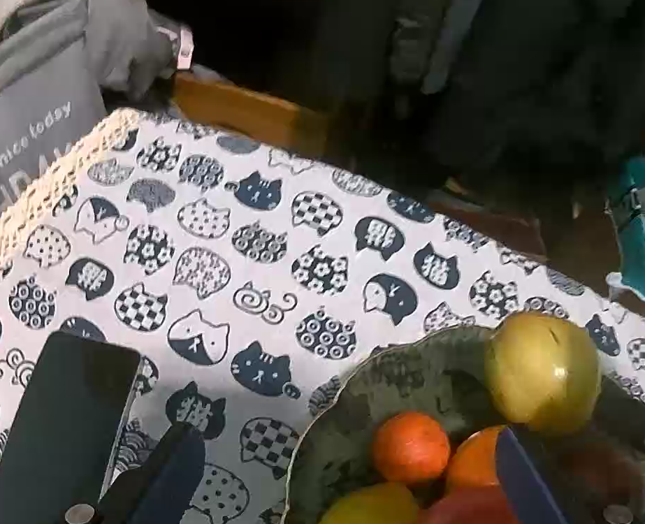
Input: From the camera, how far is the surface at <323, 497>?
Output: Maybe 0.22m.
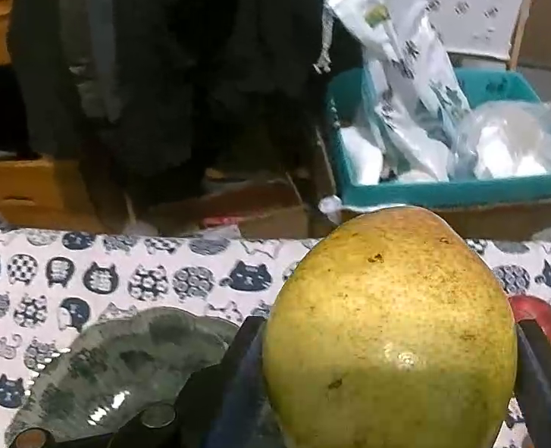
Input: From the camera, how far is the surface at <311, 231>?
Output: Maybe 0.80m.
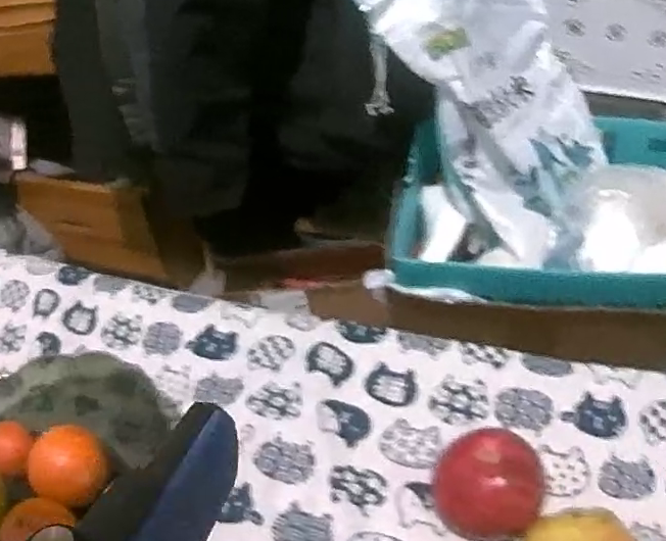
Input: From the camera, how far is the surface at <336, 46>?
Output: Maybe 0.67m.
